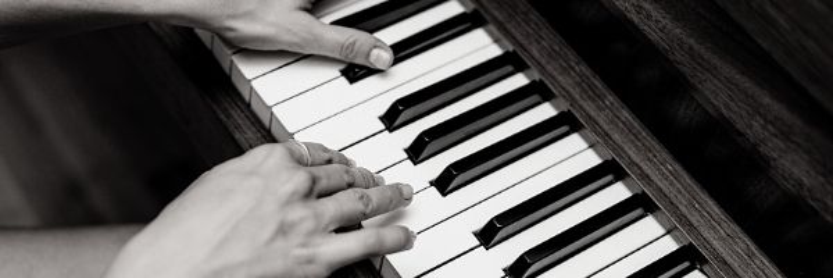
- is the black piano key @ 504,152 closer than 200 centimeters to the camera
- Yes
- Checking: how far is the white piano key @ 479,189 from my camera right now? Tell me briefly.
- 101.1 centimeters.
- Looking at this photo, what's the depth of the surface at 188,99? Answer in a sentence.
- The surface at 188,99 sits about 108.7 centimeters away.
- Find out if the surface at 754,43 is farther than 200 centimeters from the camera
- No
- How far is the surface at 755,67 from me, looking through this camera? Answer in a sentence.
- That's 93.9 centimeters.
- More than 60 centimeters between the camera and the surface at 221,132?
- Yes
